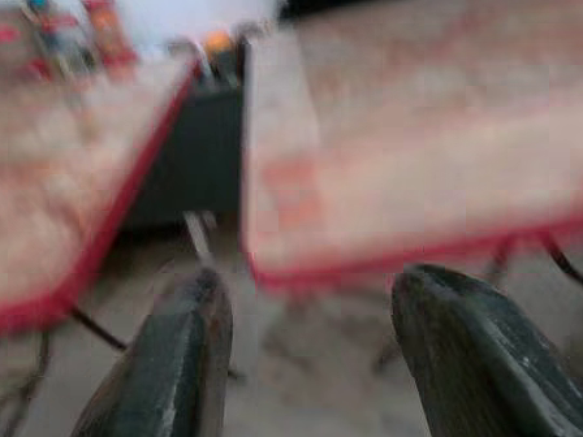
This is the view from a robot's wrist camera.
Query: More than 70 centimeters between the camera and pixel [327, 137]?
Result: no
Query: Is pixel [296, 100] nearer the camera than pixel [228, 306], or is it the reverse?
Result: pixel [228, 306]
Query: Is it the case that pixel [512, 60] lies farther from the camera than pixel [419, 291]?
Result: yes
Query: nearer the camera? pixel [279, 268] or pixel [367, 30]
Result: pixel [279, 268]
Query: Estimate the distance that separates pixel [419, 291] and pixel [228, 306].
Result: approx. 3.4 centimeters
